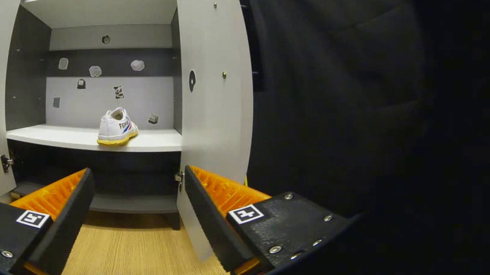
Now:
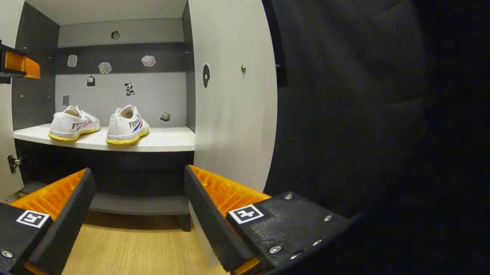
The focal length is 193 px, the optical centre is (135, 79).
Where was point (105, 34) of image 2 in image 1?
[96, 38]
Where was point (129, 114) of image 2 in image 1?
[119, 116]
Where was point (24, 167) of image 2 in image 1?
[16, 167]
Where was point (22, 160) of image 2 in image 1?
[14, 160]
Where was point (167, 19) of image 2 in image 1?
[157, 25]
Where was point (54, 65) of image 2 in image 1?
[45, 67]
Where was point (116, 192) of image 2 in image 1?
[106, 192]
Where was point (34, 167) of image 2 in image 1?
[25, 167]
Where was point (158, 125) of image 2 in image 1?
[146, 127]
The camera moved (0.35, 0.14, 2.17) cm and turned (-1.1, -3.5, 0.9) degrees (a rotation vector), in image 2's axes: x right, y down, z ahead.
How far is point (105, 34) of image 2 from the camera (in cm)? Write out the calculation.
In image 1: (96, 38)
Lens distortion: too large to triangulate
Depth by eye ~ 73.7 cm
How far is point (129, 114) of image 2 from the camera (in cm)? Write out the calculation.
In image 1: (119, 116)
Lens distortion: too large to triangulate
Depth by eye ~ 49.4 cm
